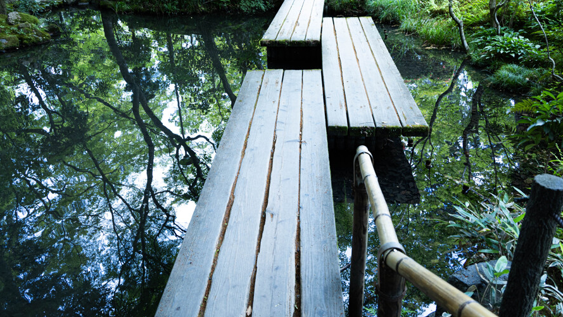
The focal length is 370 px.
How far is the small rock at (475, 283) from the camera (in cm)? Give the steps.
Edges: (449, 276), (498, 308)
Real span ≈ 30.9 cm
Span in pixels = √((498 - 449)² + (308 - 276)²) = 59 px
Distance from the camera = focal length · real span / span in pixels = 370 · 30.9 / 59 = 193.8 cm
